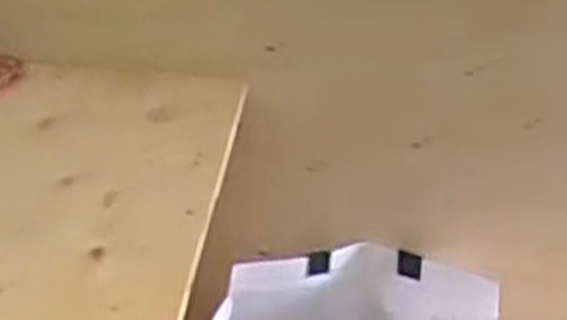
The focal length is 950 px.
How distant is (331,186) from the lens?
1159 millimetres

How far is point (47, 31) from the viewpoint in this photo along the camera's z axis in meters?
1.268

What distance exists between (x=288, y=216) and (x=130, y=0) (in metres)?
0.345

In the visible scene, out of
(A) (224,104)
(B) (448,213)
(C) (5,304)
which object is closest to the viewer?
(C) (5,304)

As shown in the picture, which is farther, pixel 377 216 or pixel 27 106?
pixel 377 216

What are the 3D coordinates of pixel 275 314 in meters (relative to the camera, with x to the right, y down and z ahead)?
(-0.009, 0.178, 1.109)

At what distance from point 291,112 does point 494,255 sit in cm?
31.1

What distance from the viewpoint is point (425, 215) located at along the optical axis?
1.159 metres

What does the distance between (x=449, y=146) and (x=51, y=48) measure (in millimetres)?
565

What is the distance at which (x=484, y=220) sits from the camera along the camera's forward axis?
1.142 meters

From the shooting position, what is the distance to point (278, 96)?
1050 millimetres

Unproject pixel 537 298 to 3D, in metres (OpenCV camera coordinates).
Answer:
(0.304, 0.165, 1.143)

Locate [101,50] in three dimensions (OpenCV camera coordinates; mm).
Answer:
(-249, -150, 1303)

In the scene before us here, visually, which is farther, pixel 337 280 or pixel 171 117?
pixel 337 280

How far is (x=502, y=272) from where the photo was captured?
115.6 centimetres

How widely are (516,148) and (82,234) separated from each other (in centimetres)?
53.4

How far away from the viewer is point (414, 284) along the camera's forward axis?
1.089 meters

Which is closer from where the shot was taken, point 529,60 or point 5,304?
point 5,304

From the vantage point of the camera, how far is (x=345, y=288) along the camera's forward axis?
1102 millimetres

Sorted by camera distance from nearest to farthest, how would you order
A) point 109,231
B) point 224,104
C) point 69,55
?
point 109,231 → point 224,104 → point 69,55

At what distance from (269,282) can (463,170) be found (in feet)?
0.864

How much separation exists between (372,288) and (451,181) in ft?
0.517

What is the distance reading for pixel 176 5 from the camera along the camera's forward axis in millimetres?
1244
